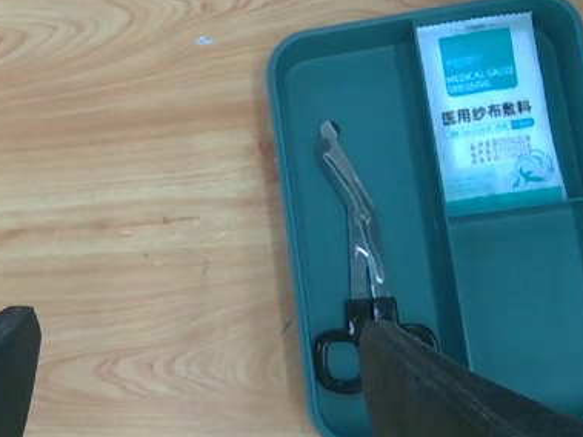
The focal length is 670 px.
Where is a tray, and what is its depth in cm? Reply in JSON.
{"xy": [511, 276], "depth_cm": 33.7}
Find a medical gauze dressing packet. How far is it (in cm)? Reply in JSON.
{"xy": [497, 157], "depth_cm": 33.7}
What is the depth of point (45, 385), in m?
0.38
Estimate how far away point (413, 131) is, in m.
0.36
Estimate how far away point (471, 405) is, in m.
0.09
